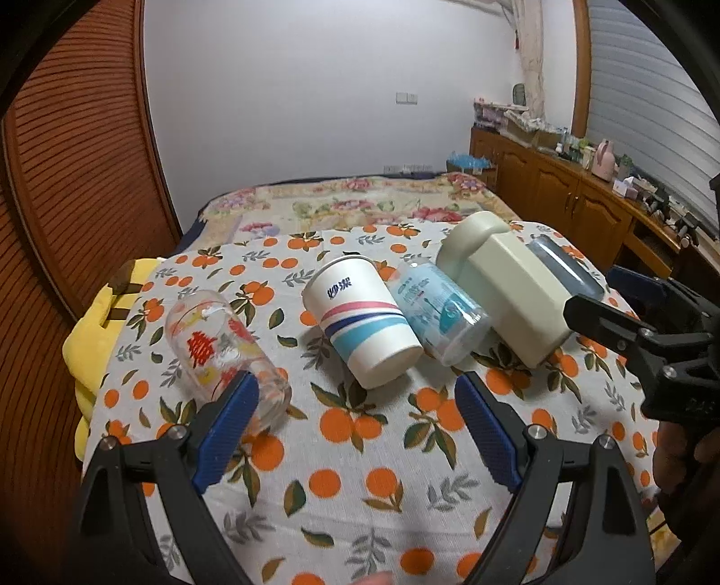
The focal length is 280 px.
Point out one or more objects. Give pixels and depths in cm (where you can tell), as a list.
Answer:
- glass tumbler [223,349]
- small bottle [439,312]: 19.5 cm
- paper cup [362,322]: 18.3 cm

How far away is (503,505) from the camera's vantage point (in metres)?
0.129

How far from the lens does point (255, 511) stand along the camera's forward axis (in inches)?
5.14

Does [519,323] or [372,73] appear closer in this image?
[519,323]

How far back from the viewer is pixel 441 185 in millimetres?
1257

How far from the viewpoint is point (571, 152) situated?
122.7cm

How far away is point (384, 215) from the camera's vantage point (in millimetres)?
1001

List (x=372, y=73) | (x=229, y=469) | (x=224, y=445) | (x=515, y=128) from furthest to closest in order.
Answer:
1. (x=372, y=73)
2. (x=515, y=128)
3. (x=229, y=469)
4. (x=224, y=445)

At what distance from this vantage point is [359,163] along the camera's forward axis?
1964 mm

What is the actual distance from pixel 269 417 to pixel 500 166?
83.37 inches

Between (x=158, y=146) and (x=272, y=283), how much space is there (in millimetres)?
2152

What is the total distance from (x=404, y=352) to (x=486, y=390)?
86 mm

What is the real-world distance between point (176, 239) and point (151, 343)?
3.450 feet

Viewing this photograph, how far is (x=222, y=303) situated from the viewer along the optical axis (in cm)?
19.8

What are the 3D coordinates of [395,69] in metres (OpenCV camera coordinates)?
(0.272, -1.662, 1.481)

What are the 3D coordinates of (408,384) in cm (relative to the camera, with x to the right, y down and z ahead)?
(3.9, 6.6, 20.6)

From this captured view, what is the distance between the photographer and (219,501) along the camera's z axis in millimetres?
131

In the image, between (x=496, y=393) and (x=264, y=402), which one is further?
(x=496, y=393)
